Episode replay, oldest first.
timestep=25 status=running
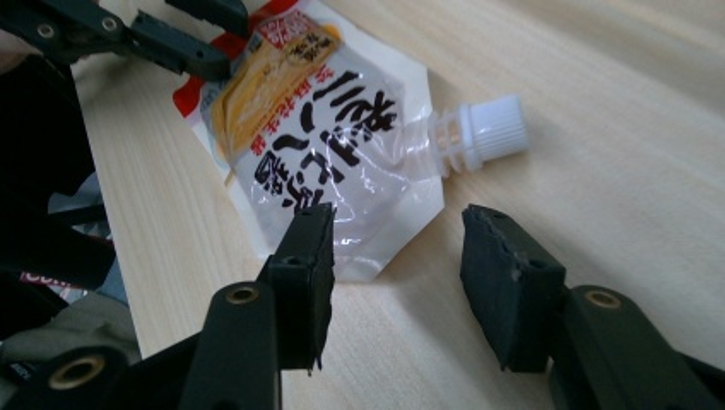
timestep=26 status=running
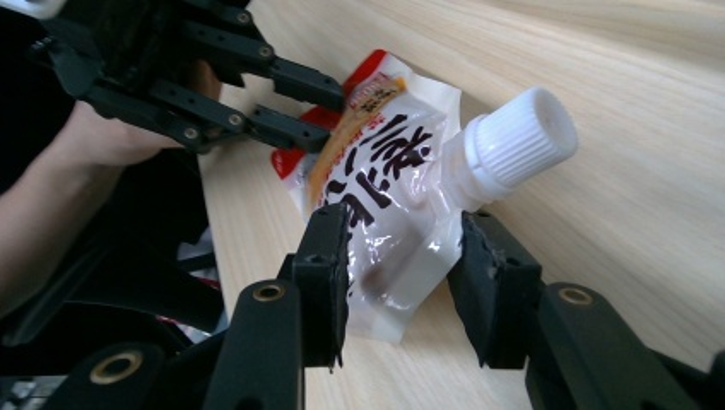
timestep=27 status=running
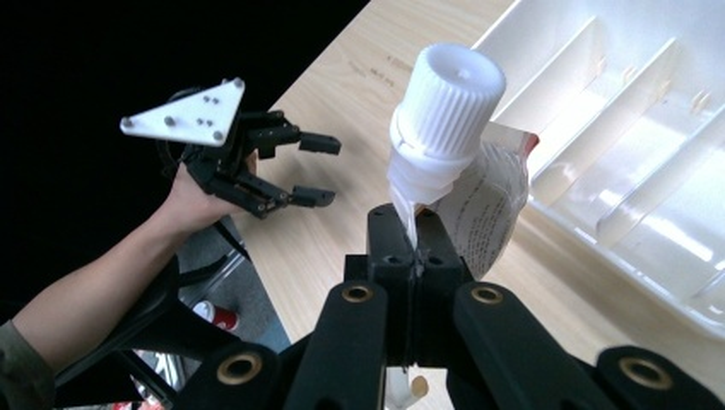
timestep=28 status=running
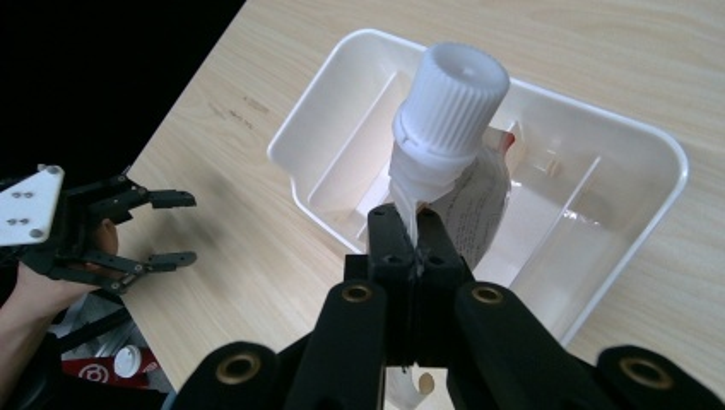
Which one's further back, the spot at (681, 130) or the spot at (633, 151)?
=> spot at (681, 130)
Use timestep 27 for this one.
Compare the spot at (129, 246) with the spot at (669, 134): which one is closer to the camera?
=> spot at (669, 134)
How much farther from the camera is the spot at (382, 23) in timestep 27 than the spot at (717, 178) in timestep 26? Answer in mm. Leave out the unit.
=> 398
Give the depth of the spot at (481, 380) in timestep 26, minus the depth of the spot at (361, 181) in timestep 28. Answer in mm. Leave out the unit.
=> -217
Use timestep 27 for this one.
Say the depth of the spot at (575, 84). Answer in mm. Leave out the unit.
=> 301
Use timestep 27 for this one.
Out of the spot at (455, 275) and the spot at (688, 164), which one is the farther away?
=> spot at (688, 164)
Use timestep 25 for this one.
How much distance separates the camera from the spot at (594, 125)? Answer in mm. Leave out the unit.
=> 113
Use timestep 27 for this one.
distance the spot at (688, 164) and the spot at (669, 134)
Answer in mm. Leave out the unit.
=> 44
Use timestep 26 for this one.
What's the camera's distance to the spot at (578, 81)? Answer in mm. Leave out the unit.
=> 129
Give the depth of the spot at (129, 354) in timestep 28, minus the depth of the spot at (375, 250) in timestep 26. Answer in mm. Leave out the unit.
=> 1096
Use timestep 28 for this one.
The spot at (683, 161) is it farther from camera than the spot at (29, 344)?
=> No
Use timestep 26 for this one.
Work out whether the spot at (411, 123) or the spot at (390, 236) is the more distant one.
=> spot at (411, 123)
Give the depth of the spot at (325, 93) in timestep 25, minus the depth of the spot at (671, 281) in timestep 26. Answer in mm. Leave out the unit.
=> 51
